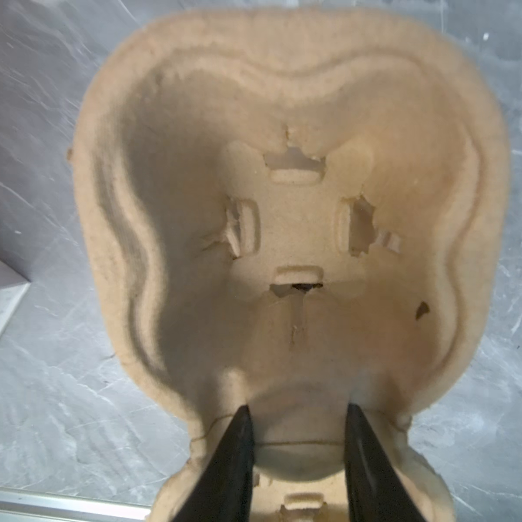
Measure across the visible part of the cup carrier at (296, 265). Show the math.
Physical size ≈ 10.2 cm
Edge pixels: (91, 265), (496, 265)
Size in the image = 496 − 91 = 405 px
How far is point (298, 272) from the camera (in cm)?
11.5
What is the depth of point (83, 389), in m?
0.232
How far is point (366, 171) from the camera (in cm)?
10.1
